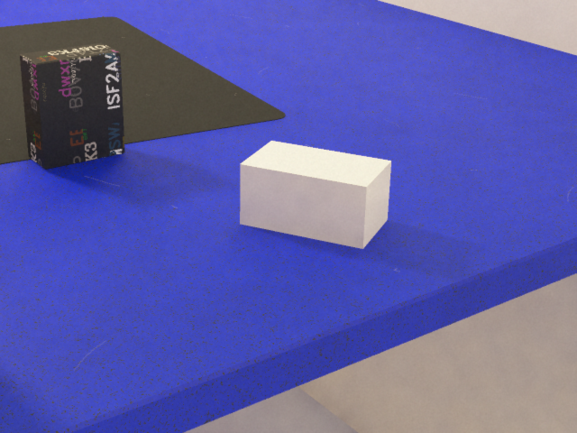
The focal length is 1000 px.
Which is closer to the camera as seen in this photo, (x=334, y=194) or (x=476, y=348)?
(x=334, y=194)

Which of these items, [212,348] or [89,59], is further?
[89,59]

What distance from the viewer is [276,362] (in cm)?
53.4

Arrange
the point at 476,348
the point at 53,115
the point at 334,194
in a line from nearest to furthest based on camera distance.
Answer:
1. the point at 334,194
2. the point at 53,115
3. the point at 476,348

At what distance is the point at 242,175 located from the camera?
2.177ft

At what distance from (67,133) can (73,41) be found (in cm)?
38.3

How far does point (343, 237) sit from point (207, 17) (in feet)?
2.131

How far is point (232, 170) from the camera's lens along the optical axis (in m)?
0.768

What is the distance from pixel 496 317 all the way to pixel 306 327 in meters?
0.796

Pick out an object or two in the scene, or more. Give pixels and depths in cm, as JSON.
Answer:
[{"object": "block", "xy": [315, 193], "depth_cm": 64.7}]

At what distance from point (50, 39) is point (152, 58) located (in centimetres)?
14.1

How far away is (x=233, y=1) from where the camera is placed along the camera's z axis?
1320 mm

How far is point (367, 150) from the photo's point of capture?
816 millimetres

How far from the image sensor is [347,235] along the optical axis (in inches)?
25.55

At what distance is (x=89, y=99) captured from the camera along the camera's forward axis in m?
0.759

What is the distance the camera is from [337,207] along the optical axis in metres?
0.644

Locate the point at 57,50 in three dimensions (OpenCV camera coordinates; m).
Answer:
(-0.175, -0.125, 0.758)

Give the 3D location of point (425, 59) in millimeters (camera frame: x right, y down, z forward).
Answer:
(147, -168, 1075)
